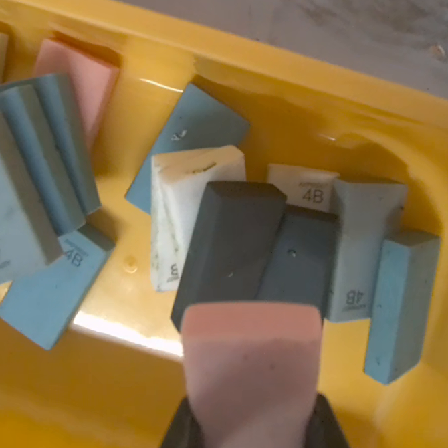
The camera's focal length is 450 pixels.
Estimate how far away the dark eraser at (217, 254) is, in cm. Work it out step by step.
Physical span ≈ 2.3 cm
Opposite edges: (189, 246), (265, 268)
Apparent span = √((265 - 189)² + (268 - 246)²) = 79 px
Distance from the camera = focal length · physical span / apparent span = 450 · 2.3 / 79 = 13.1 cm
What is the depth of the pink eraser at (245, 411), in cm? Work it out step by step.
Physical span ≈ 2.2 cm
Opposite edges: (192, 411), (311, 411)
Apparent span = 311 - 192 = 119 px
Distance from the camera = focal length · physical span / apparent span = 450 · 2.2 / 119 = 8.3 cm
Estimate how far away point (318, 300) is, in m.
0.14
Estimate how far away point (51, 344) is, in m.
0.17
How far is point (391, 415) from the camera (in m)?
0.17
